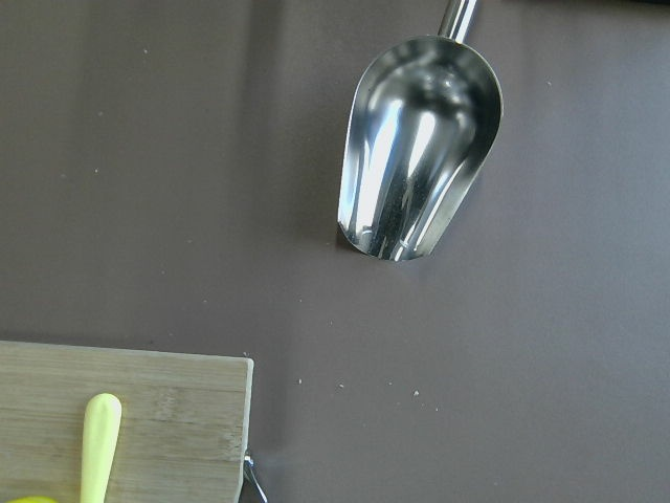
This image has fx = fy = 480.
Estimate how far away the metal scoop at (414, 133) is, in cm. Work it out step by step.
Physical size ≈ 16.9 cm
Endpoints: (358, 248), (467, 28)
Size in pixels = √((467 − 358)² + (248 − 28)²) = 246 px
Depth = focal length × physical size ÷ size in pixels = 480 × 16.9 ÷ 246 = 33.0 cm
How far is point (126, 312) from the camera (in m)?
0.339
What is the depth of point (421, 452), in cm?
33.2
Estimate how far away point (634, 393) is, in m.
0.337
